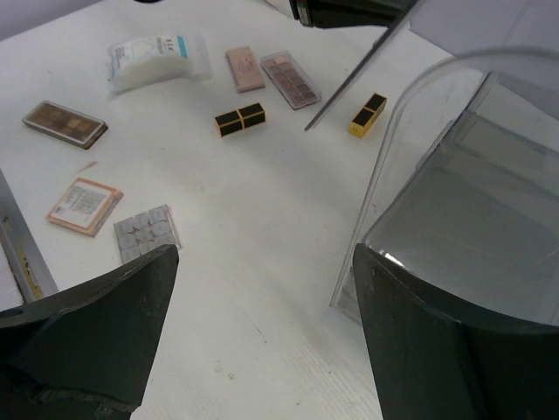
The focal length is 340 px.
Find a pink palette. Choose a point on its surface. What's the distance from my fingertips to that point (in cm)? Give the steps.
Where the fingertips would meet: at (265, 253), depth ≈ 14.9 cm
Pink palette: at (245, 69), depth ≈ 57.4 cm
Forward = object depth − fingertip depth = 57.4 − 14.9 = 42.5 cm
Right of the fingertips ≈ -5.1 cm
Down from the fingertips ≈ -26.1 cm
Total distance = √(forward² + right² + down²) = √(42.5² + (-5.1)² + (-26.1)²) = 50.1 cm
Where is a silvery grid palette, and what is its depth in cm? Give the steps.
Position in the image: (147, 234)
Opposite edges: (116, 241), (174, 226)
Apparent size = √((174 − 116)² + (241 − 226)²) = 60 px
Physical size ≈ 7.2 cm
Distance from the camera = focal length × physical size / apparent size = 340 × 7.2 / 60 = 40.8 cm
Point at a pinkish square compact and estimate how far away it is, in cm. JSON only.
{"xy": [84, 206], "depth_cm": 44.5}
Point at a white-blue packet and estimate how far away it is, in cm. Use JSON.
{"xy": [158, 61], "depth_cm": 55.5}
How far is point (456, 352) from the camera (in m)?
0.065
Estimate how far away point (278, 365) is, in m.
0.352
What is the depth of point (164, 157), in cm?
49.7
